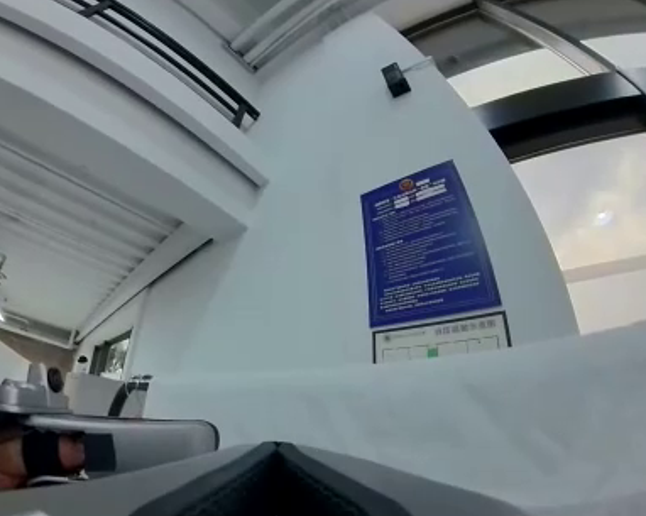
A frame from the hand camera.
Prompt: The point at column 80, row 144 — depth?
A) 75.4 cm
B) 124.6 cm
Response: A) 75.4 cm

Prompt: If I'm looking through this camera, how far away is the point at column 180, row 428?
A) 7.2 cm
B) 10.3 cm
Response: B) 10.3 cm

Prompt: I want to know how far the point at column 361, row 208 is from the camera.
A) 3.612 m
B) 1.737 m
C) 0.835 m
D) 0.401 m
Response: C) 0.835 m

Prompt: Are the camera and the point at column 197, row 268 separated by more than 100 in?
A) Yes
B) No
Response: B) No

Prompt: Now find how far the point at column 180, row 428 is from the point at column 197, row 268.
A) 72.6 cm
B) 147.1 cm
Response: B) 147.1 cm

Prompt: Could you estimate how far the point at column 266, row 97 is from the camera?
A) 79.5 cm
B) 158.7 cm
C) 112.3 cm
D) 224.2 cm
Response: D) 224.2 cm

